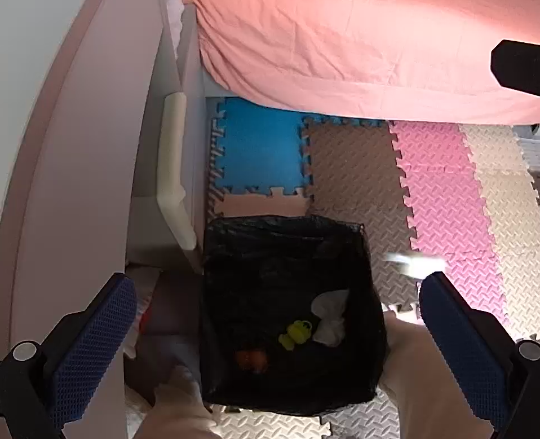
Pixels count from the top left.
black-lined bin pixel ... column 287, row 316
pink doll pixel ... Pink doll not visible
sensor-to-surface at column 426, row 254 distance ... 885 mm
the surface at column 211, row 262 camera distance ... 645 mm
